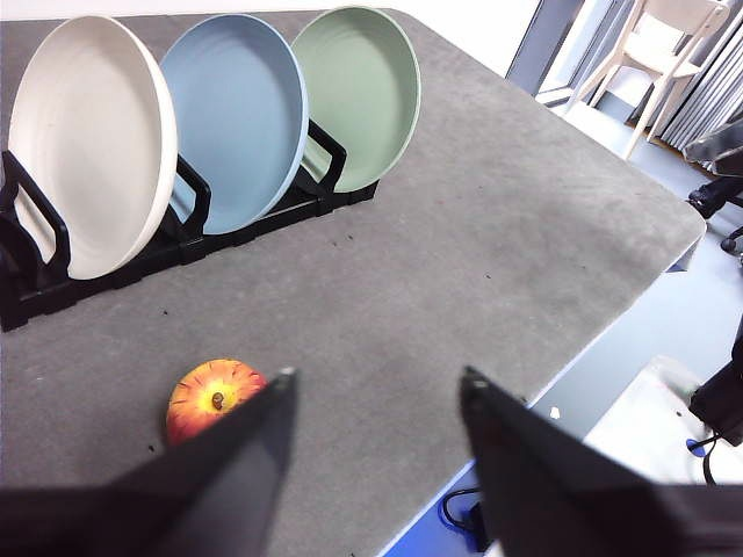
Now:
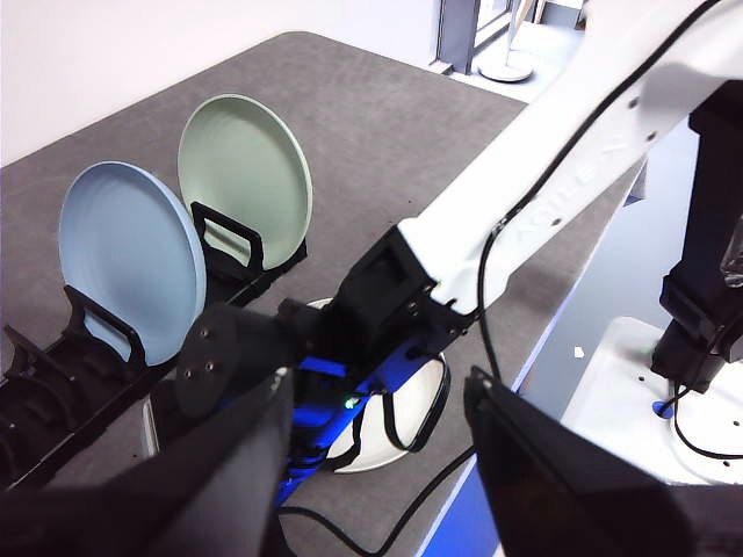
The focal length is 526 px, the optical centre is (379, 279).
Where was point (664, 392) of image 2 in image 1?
[699, 433]
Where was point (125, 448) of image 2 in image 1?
[157, 304]
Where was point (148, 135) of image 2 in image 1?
hidden
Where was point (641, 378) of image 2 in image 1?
[678, 413]
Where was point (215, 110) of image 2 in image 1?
[339, 20]
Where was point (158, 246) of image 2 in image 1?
[257, 118]
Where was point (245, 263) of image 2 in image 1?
[318, 181]
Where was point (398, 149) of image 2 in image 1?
[477, 140]
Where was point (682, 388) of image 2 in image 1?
[715, 434]
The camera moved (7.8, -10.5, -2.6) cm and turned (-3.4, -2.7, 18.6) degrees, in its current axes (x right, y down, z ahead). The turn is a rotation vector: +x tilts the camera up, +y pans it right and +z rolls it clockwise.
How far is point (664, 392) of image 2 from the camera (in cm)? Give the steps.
In image 1: (699, 433)
Lens distortion: small
Corrected for the turn = (699, 433) rotated by (3.4, 2.7, -18.6) degrees = (759, 289)
Disparity in y = 289 - 392 = -103 px
Pixels from centre = 289 - 279 = 10 px
Depth = (focal length * move down - pixels from centre * move ahead) / disparity = (526 * (-10.5) - 10 * (-2.6)) / (-103) = (-5523 - (-26)) / (-103) = -5497 / (-103) = 53.4 cm
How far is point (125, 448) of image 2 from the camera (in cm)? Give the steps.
In image 1: (157, 304)
Lens distortion: small
Corrected for the turn = (157, 304) rotated by (3.4, 2.7, -18.6) degrees = (200, 337)
Disparity in y = 337 - 448 = -111 px
Pixels from centre = 337 - 279 = 58 px
Depth = (focal length * move down - pixels from centre * move ahead) / disparity = (526 * (-10.5) - 58 * (-2.6)) / (-111) = (-5523 - (-150.8)) / (-111) = -5372.2 / (-111) = 48.4 cm
